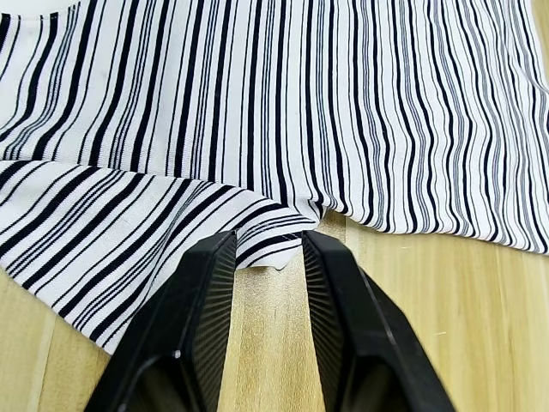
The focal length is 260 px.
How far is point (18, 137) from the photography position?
11.4 cm

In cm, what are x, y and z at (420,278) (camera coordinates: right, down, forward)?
(9.0, 3.4, 15.9)

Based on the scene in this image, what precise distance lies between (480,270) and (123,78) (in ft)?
0.796

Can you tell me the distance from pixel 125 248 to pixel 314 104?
5.22 inches

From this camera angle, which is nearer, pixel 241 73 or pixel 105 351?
pixel 105 351

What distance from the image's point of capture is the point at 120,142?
127 millimetres

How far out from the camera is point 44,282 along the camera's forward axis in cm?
10.8

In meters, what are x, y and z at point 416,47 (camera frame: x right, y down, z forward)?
(0.108, -0.132, 0.197)

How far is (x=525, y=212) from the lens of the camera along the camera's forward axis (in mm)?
190

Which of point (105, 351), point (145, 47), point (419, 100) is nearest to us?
point (105, 351)

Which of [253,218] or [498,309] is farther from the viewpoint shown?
[498,309]

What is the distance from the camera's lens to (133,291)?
113 millimetres

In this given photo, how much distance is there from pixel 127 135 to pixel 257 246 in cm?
8.5

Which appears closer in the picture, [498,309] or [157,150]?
[157,150]

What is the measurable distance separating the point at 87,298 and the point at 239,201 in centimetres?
7.7

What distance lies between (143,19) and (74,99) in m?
0.062

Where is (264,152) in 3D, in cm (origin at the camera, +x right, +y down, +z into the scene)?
(-0.5, -3.9, 14.5)

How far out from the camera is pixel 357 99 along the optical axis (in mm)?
171

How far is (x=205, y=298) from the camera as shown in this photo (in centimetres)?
6.2

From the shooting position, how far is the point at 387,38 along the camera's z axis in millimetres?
191

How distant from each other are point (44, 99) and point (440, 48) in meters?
0.266

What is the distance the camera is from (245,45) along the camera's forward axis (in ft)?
0.518

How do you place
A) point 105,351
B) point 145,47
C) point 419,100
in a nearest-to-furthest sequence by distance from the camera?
point 105,351 < point 145,47 < point 419,100
